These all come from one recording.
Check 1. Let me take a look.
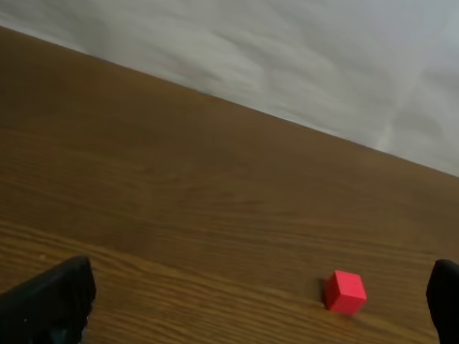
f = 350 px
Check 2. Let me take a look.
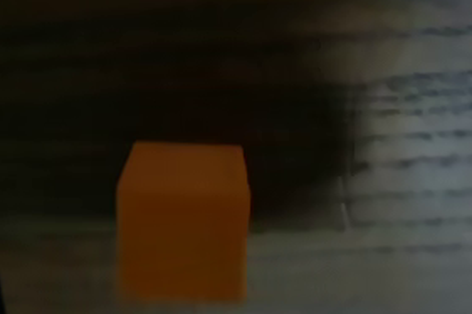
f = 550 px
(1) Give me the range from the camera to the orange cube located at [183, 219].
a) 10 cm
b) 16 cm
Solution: a
